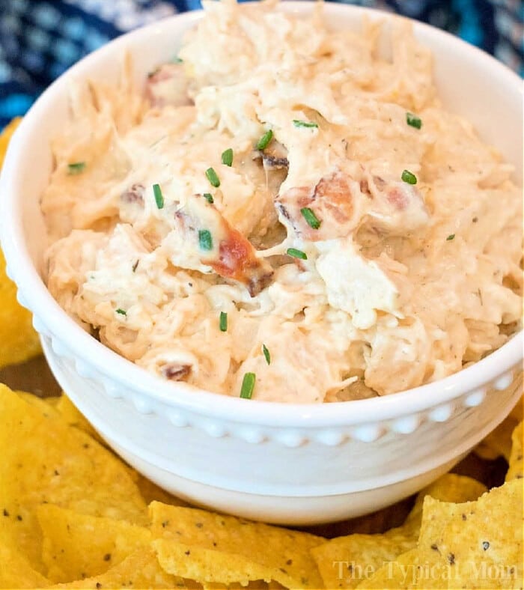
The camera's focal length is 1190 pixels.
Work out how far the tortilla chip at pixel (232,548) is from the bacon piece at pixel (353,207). 0.099 m
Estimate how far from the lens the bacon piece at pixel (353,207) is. 0.305 m
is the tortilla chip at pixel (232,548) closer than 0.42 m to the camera Yes
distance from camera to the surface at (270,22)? 0.361 m
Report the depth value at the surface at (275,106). 0.327 m
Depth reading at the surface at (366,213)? 0.307 m
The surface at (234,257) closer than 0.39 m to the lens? Yes
